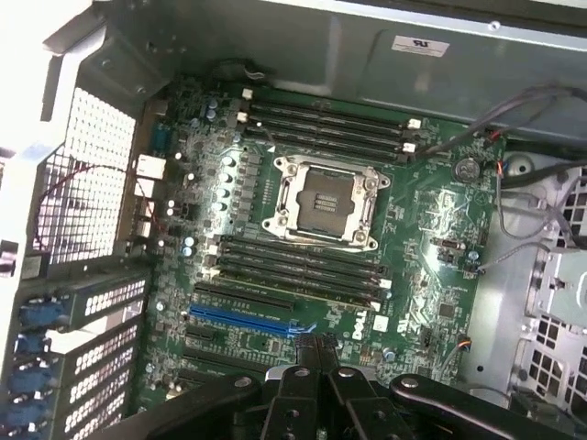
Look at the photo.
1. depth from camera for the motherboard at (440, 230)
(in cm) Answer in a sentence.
The range from the camera to the motherboard at (440, 230) is 32 centimetres.
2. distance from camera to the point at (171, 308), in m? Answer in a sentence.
The z-distance from the camera to the point at (171, 308) is 0.33 metres.
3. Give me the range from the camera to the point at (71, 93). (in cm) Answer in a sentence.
The point at (71, 93) has a depth from the camera of 20 centimetres.
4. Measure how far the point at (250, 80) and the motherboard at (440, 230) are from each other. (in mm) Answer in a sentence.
Going straight from the point at (250, 80) to the motherboard at (440, 230) covers 213 millimetres.
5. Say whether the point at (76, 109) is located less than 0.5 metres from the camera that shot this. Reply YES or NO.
YES
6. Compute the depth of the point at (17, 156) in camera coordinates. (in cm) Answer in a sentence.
The point at (17, 156) is at a depth of 18 centimetres.
